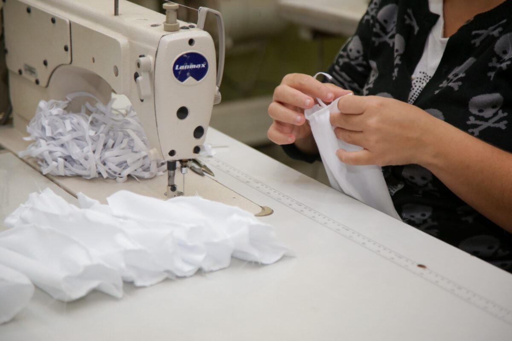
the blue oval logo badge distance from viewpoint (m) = 1.17
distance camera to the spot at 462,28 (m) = 1.33
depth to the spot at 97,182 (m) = 1.32
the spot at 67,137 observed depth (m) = 1.33
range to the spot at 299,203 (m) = 1.29
